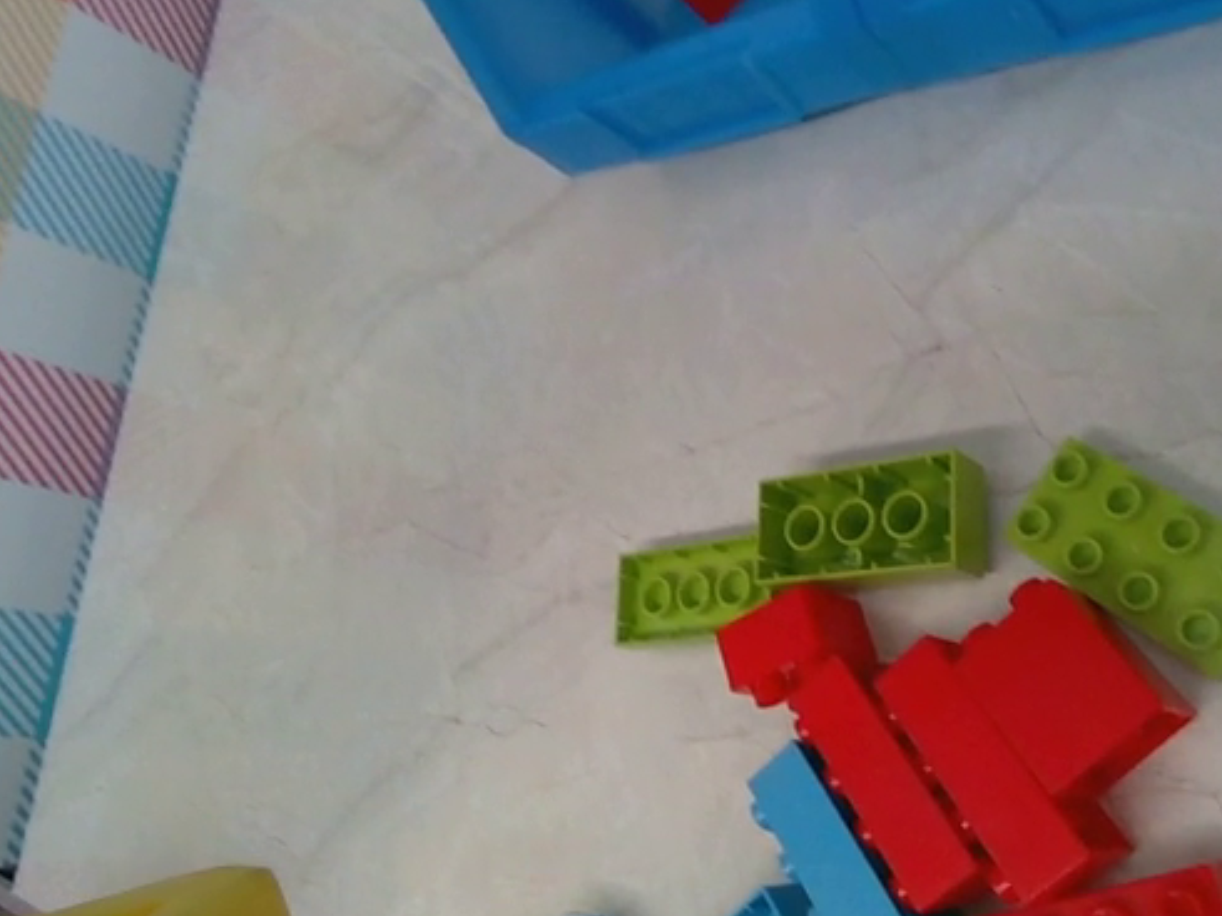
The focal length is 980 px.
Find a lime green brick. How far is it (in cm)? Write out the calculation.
Position in the image: (683, 591)
Edge pixels: (681, 547), (696, 636)
Span in pixels = √((696 - 681)² + (636 - 547)²) = 90 px
Physical span ≈ 3.0 cm
Distance from the camera = focal length · physical span / span in pixels = 980 · 3.0 / 90 = 32.7 cm
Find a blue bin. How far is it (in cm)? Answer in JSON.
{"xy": [601, 73], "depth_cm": 32.3}
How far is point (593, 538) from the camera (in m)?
0.36
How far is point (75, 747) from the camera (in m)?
0.61
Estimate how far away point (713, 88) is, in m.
0.30
